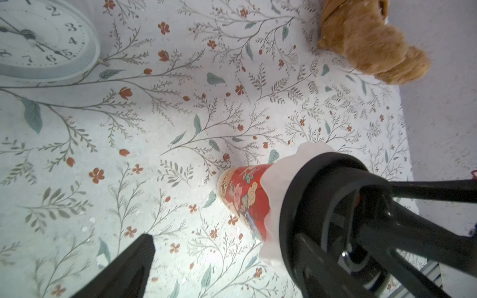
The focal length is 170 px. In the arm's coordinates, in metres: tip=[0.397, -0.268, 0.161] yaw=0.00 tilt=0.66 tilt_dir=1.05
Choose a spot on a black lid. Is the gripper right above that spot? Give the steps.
Black lid: at (322, 206)
Where the gripper would land: (188, 195)
Gap right in the image ≈ 0.042 m
Gap up in the image ≈ 0.021 m, after correcting for the viewing angle (in raw pixels, the point is below the landing spot)
Image right, in the arm's axes = (cos(yaw), sin(yaw)) = (cos(0.00), sin(0.00)) = (1.000, 0.000)
Image up, in the arm's axes = (-sin(yaw), cos(yaw)) = (0.000, 1.000)
Move = gap right × image right + gap up × image up = 0.042 × (1.000, 0.000) + 0.021 × (0.000, 1.000) = (0.042, 0.021) m
Goal = tip + move = (0.397, -0.268) + (0.042, 0.021) = (0.439, -0.247) m
Distance to move = √(0.042² + 0.021²) = 0.047 m
Lined up (within 0.02 m)? 0.047 ≥ 0.02, so no
